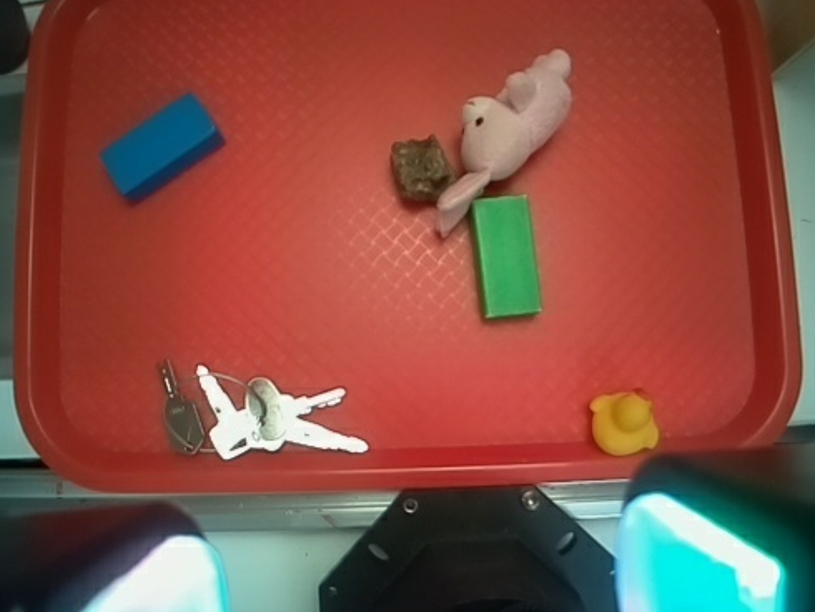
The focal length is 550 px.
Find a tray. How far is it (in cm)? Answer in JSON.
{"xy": [305, 301], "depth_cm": 29.0}
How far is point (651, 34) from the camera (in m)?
0.303
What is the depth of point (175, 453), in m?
0.281
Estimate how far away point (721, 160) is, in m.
0.299
